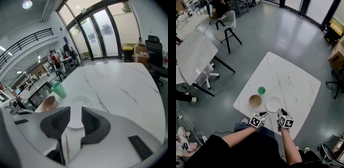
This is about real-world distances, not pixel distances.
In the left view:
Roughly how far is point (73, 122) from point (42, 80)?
52.00 inches

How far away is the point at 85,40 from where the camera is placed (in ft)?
7.430

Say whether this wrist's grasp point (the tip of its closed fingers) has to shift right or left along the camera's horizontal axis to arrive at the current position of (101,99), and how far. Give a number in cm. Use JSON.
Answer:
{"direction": "right", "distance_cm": 10.1}

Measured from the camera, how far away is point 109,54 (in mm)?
2231

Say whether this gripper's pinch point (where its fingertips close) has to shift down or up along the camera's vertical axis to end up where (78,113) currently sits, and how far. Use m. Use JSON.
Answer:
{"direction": "down", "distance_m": 0.080}

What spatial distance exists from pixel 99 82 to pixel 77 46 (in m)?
3.659

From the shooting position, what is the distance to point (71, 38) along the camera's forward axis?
2.512 meters

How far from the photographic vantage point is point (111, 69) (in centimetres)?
35.8

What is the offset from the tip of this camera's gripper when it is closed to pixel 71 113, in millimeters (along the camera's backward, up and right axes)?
(-101, -87, -31)

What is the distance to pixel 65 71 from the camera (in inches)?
59.62

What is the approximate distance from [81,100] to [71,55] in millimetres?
3301

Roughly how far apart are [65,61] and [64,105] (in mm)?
2733

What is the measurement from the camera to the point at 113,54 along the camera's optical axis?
210.7cm

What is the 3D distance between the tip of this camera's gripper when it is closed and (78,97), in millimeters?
163

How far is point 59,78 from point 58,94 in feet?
4.766

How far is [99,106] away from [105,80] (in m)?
0.167

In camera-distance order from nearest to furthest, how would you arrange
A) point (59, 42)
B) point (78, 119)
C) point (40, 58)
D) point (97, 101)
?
point (78, 119)
point (97, 101)
point (59, 42)
point (40, 58)

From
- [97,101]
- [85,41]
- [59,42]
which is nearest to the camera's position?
[97,101]

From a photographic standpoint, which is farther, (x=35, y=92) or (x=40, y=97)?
(x=40, y=97)

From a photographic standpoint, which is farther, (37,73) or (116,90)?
(37,73)

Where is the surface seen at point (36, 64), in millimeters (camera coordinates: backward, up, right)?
(-3524, 2038, -4777)

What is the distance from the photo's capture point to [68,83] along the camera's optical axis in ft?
1.368

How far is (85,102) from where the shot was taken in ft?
0.751

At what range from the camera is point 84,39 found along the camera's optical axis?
225.0 centimetres

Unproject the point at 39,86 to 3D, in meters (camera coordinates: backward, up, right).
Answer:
(-0.787, -0.050, -0.906)

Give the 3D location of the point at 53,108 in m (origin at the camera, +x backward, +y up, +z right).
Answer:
(-0.215, -0.133, -0.158)

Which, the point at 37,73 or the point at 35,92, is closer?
the point at 35,92
